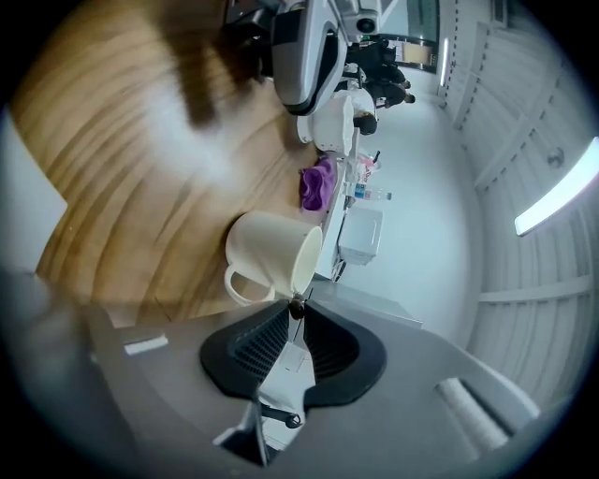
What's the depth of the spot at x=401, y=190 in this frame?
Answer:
149cm.
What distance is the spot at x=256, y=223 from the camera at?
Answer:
14cm.
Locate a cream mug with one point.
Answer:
x=273, y=266
